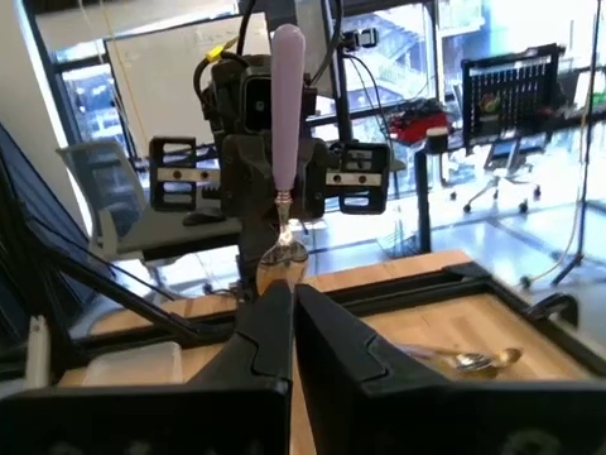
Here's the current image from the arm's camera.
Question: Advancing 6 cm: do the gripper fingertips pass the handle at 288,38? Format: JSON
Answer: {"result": false}

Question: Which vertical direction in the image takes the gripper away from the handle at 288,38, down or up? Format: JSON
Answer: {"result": "down"}

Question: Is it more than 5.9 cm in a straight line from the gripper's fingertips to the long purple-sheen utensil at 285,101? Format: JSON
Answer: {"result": true}

